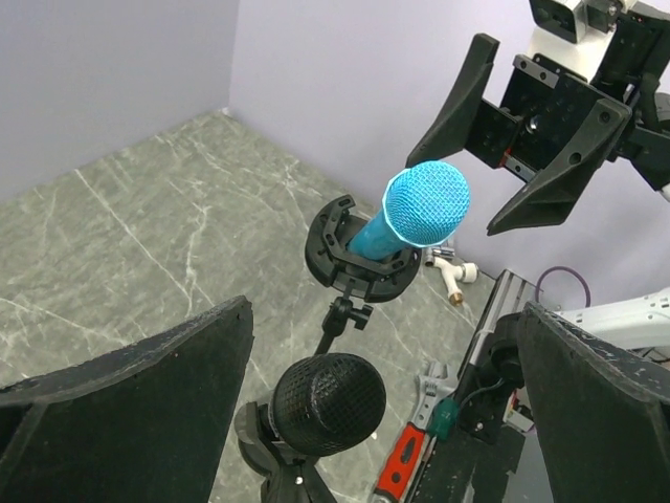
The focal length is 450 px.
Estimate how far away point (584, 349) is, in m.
0.099
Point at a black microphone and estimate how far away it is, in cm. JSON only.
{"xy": [325, 411], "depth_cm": 18.0}
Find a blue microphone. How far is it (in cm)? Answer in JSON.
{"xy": [427, 196], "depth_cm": 24.8}
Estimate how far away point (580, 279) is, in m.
0.904
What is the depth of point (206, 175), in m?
0.831
